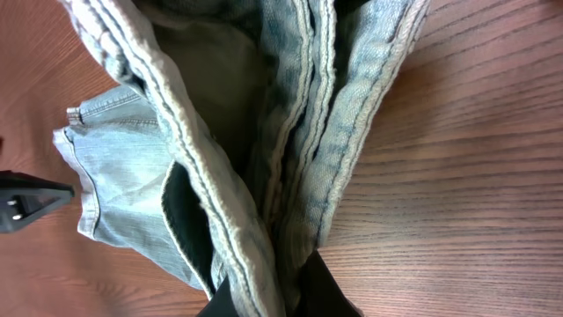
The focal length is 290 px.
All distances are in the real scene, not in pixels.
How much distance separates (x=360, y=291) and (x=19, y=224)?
1.458ft

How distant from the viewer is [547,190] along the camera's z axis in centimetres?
18.3

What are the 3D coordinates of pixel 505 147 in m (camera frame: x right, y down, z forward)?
(0.151, -0.007, 0.188)

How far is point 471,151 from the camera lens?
198 millimetres

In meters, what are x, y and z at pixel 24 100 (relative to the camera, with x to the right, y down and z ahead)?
(-0.463, -0.102, 0.513)

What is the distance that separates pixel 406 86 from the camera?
20.7 cm

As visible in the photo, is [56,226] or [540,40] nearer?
[540,40]

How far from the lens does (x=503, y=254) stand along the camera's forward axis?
0.670 feet

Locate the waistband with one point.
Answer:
(263, 176)

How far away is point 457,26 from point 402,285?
0.682 feet

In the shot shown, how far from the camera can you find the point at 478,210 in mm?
205

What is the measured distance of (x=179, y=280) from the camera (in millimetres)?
419

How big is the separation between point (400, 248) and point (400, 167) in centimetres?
7.2

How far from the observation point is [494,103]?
7.26 inches

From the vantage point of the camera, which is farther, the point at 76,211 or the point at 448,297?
the point at 76,211

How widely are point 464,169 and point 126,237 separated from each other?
430 mm

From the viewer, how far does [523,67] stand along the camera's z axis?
0.173m

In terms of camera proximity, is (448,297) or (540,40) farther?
(448,297)
